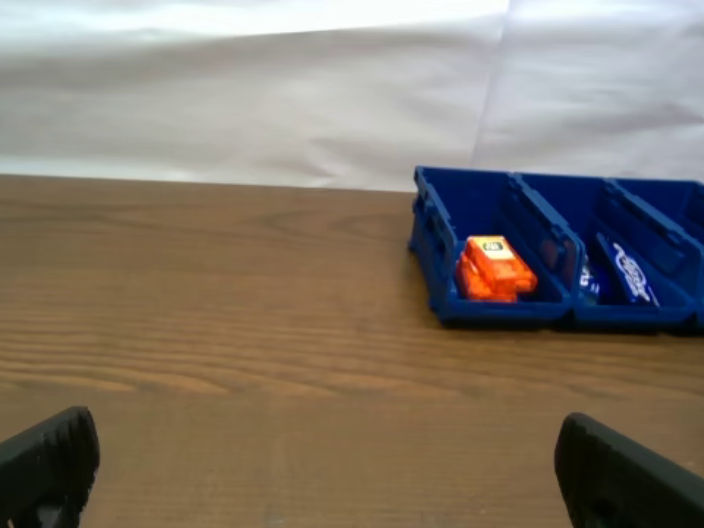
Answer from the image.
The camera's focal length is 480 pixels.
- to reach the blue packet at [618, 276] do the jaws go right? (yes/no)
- Yes
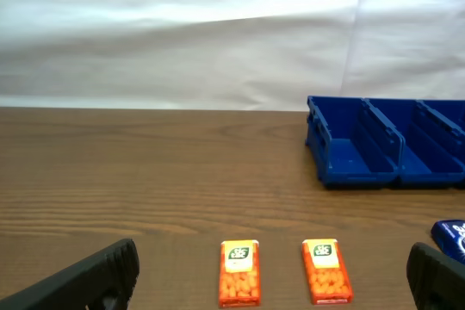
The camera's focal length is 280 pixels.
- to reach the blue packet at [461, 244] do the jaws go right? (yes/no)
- Yes
